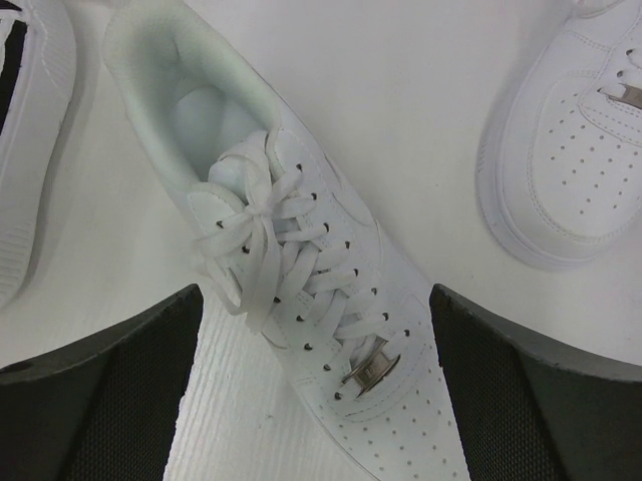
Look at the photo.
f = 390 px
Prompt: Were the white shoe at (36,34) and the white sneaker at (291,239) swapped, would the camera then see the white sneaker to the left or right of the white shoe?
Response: left

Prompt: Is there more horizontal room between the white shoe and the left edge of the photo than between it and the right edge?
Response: no

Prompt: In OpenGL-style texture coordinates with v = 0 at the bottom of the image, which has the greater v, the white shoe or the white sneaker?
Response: the white shoe

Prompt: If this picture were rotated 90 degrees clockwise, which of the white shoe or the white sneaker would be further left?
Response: the white sneaker

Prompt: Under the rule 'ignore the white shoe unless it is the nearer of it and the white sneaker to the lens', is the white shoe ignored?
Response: yes

